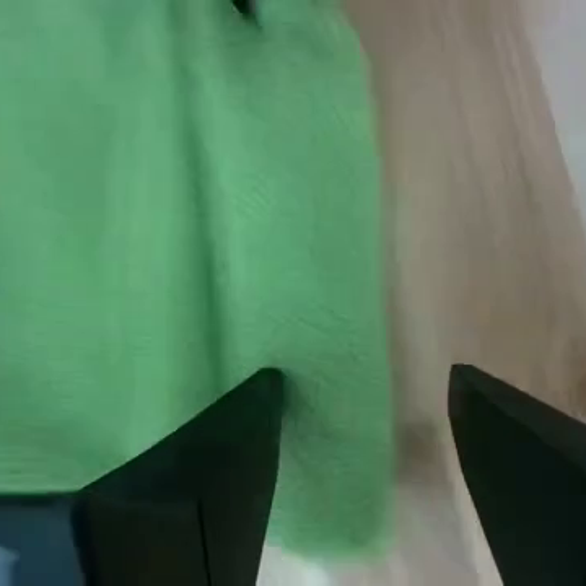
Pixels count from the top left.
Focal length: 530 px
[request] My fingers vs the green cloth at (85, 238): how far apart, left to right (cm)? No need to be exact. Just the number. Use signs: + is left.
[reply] 7
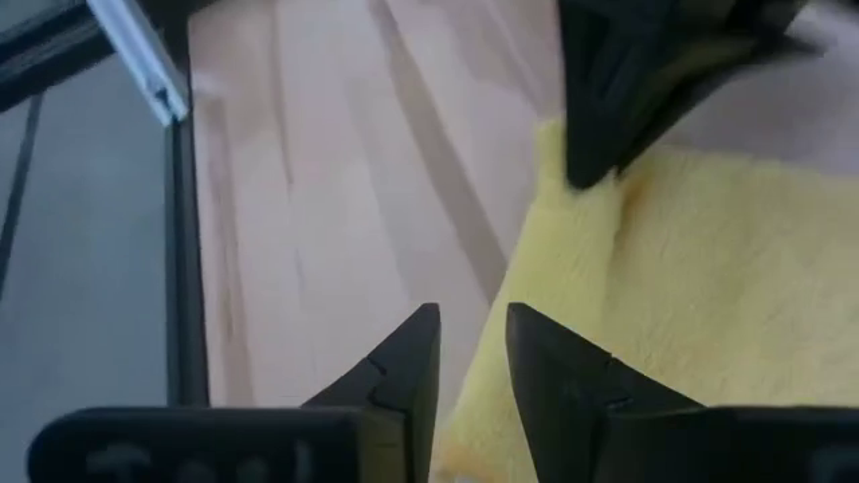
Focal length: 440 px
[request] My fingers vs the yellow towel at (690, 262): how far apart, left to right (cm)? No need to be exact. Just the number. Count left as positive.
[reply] -9
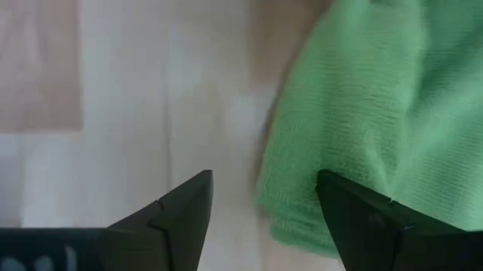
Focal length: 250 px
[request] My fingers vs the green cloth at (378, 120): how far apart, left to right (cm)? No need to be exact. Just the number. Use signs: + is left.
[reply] -5
